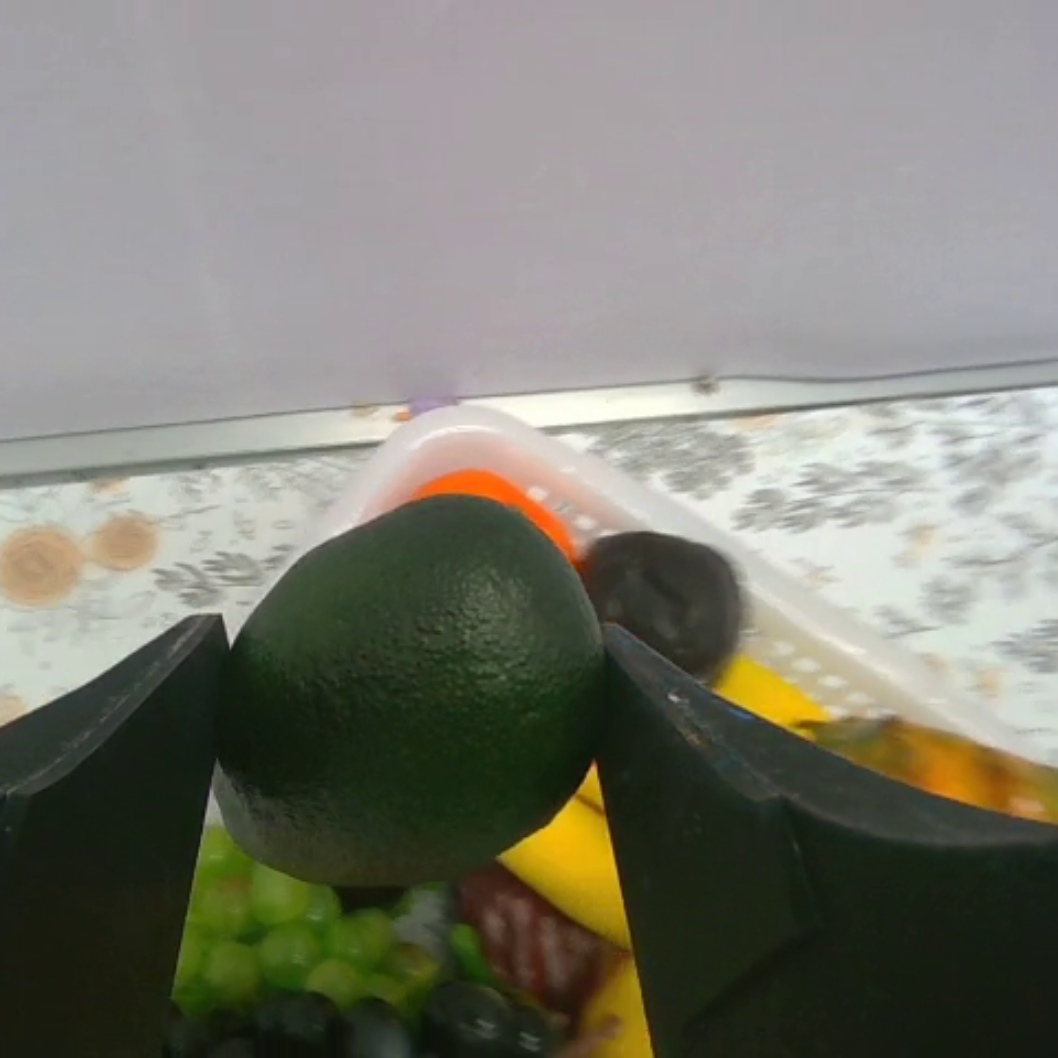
**If the white basket seen at <810, 640> slid sideways at a constant speed, which way, right or left, would get it out of the photo sooner? Answer in JSON.**
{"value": "right"}

**Measuring sideways from the white basket seen at <810, 640>, which edge of the frame, right or left, could a ruler reach only in the longest distance? Answer in JSON.**
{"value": "left"}

